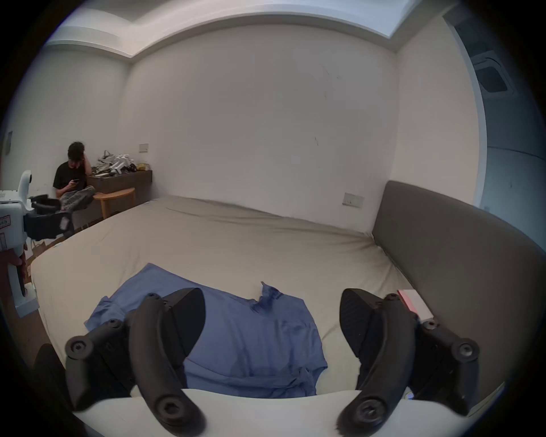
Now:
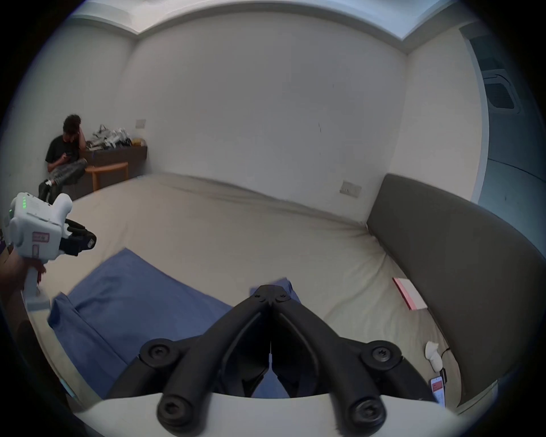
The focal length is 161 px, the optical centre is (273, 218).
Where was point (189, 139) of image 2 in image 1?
[192, 162]
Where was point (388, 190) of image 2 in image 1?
[391, 198]
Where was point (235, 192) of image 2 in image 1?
[240, 213]
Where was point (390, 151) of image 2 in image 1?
[390, 158]
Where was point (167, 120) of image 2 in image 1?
[170, 145]
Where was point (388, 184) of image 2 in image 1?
[390, 192]
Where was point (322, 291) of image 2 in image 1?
[323, 310]
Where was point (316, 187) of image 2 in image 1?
[319, 202]
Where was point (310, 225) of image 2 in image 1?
[314, 242]
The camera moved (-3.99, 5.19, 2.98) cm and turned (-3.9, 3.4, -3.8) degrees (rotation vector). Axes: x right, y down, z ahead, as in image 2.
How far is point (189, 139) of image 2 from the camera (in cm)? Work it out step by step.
Match in image 1: (192, 162)
Lens distortion: too large to triangulate
Depth ~ 119.0 cm
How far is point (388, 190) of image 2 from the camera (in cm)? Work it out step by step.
Match in image 1: (391, 198)
Lens distortion: too large to triangulate
Depth ~ 101.3 cm
